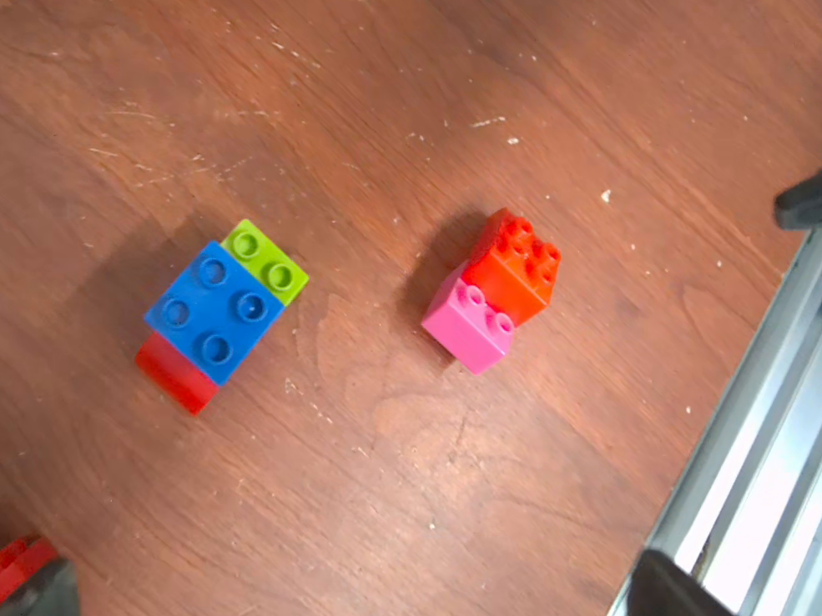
Operator: Sliding the blue brick near (219, 310) straight sideways out of the frame, which way is the longer trip, left or right?
Robot: Right.
Operator: One statement says the blue brick near (219, 310) is right of the image centre; another says it is left. Which should be rejected, the first or the second?
Robot: The first.
